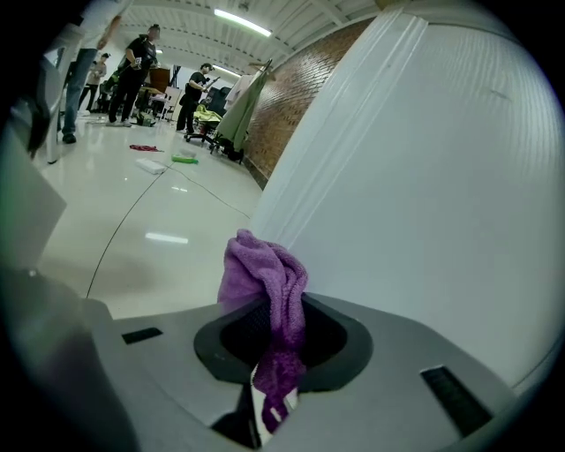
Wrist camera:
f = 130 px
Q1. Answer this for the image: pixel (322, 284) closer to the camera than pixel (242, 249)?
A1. Yes.

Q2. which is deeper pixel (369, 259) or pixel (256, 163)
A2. pixel (256, 163)

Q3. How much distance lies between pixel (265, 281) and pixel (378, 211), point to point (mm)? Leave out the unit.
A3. 90

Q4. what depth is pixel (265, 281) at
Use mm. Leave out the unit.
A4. 97

